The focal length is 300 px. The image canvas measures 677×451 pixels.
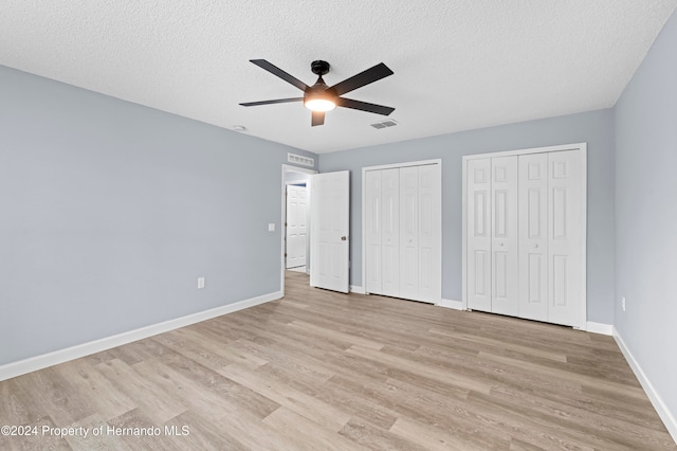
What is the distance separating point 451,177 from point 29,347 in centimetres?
492

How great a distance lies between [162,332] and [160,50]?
2.85 m

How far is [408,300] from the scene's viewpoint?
472 cm

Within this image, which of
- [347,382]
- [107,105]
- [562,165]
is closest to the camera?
[347,382]

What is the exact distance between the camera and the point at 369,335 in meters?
3.32

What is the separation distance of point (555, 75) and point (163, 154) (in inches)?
158

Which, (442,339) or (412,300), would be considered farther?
(412,300)

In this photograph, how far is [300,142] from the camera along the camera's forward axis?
4.80 m

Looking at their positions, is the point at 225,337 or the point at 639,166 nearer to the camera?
the point at 639,166

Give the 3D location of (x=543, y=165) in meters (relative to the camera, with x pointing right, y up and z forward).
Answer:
(2.52, 0.74, 3.67)

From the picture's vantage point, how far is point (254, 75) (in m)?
2.58

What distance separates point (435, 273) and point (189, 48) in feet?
13.0

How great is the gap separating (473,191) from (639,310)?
2150 mm

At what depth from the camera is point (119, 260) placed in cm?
307

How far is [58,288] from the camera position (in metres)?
2.68

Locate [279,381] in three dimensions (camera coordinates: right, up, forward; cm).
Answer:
(-46, -123, 236)

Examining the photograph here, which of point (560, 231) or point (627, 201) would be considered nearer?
point (627, 201)

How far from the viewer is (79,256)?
2.81 metres

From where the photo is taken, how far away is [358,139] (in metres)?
4.65

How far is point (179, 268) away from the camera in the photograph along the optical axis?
359cm

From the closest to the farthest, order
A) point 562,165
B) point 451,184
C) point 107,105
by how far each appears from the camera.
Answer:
1. point 107,105
2. point 562,165
3. point 451,184

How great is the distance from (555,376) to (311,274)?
156 inches

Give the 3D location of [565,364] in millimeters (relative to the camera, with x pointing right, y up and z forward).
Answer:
(2017, -1237, 2650)
